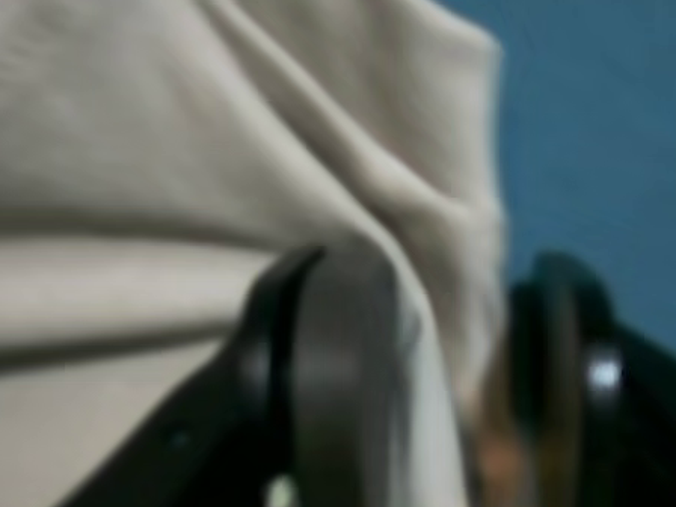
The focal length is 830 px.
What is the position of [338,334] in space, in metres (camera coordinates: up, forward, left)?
(-0.008, 0.086, 0.000)

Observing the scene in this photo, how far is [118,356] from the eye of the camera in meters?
0.127

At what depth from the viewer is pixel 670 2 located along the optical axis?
10.3cm

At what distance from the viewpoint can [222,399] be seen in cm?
8.6

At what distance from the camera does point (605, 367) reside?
8.1 cm

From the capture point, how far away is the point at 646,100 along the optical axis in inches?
4.15

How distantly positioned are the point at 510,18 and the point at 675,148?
27 mm

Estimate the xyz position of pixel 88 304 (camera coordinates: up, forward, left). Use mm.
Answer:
(-8, 124, 35)

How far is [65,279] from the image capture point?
0.411 ft

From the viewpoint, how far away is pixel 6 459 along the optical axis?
131mm

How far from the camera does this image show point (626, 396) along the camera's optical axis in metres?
0.082

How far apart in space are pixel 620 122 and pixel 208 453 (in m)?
0.067

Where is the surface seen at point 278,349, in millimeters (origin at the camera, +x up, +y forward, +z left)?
(-11, 91, 6)

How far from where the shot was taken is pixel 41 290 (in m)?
0.126
